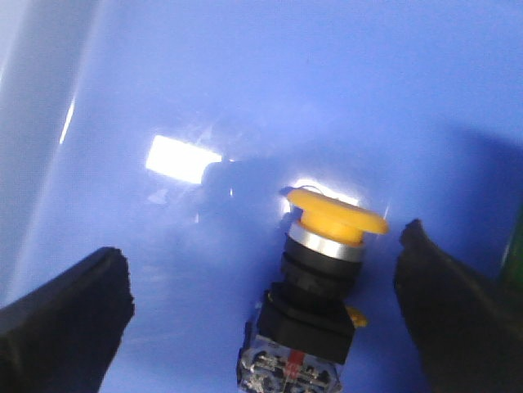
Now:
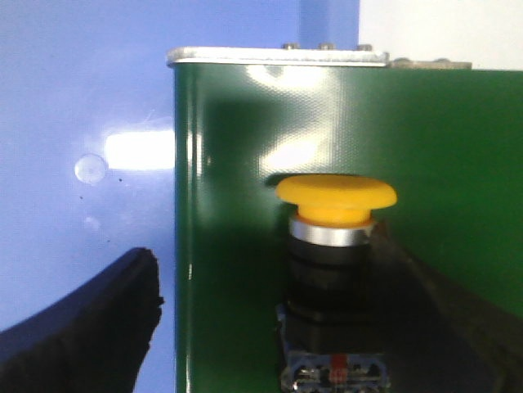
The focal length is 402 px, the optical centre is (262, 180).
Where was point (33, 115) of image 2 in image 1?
[275, 127]
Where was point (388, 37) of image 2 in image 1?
out of view
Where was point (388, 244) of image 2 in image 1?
on the gripper
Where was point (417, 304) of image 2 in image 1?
on the gripper
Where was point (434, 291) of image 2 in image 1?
on the gripper
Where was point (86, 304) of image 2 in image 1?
on the gripper
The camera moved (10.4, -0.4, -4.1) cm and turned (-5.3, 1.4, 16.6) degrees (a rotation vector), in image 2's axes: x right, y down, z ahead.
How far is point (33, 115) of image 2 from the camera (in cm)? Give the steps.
In image 1: (275, 127)
Lens distortion: small
Corrected for the turn = (275, 127) rotated by (5.3, -1.4, -16.6) degrees = (244, 89)
Parallax in x = 244 - 33 = 211 px
Pixels from centre = 244 - 262 = -18 px
Depth = (focal length * move right - pixels from centre * move ahead) / parallax = (402 * 10.4 - (-18) * (-4.1)) / 211 = (4180.8 - 73.8) / 211 = 4107 / 211 = 19.5 cm
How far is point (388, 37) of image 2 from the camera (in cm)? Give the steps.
In image 1: out of view, so can't triangulate
Estimated depth: about 20.4 cm
